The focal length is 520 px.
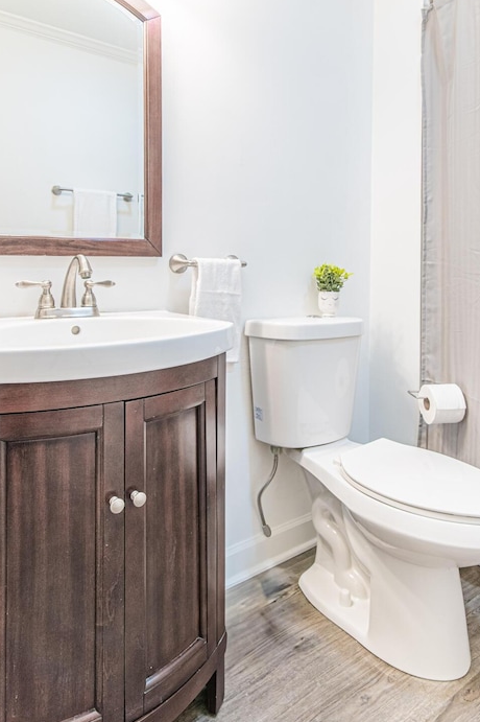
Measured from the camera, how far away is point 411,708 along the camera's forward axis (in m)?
1.30

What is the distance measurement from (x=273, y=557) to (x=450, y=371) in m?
0.91

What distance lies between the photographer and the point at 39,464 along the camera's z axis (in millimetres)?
917

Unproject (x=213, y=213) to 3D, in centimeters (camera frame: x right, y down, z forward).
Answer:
(-8, -47, 161)

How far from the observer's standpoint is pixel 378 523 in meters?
1.33

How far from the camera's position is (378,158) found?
6.55 ft

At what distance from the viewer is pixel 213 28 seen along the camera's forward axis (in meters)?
1.53

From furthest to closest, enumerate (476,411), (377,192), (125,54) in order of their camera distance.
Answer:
(377,192) → (476,411) → (125,54)

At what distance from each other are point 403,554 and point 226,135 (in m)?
1.33

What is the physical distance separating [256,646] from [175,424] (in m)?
0.83

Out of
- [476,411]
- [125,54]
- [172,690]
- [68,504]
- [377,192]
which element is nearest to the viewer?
[68,504]

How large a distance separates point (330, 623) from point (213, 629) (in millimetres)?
541

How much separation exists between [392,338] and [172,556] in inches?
50.6

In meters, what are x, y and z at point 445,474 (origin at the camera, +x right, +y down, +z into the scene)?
(0.57, 0.31, 1.43)

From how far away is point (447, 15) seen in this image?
5.48ft

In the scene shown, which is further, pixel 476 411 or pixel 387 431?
pixel 387 431

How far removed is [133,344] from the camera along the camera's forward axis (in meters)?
0.94

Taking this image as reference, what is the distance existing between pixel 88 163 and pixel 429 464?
127 centimetres

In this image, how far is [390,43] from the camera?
1899 mm

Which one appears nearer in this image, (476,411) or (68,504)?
(68,504)

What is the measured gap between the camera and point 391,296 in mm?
2007

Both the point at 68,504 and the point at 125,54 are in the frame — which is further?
the point at 125,54

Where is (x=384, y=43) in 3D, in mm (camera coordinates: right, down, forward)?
(569, -1250, 1922)
